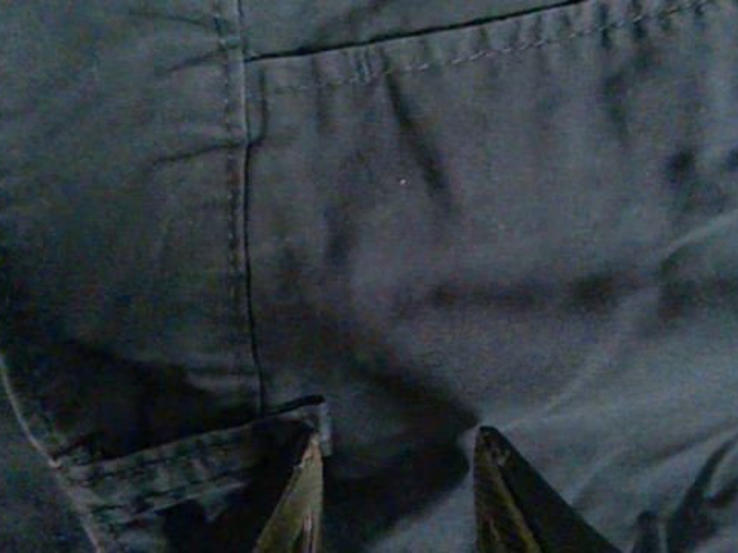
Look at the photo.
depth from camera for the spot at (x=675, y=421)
10.8 cm
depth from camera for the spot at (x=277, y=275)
9.8 cm
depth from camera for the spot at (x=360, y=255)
9.9 cm
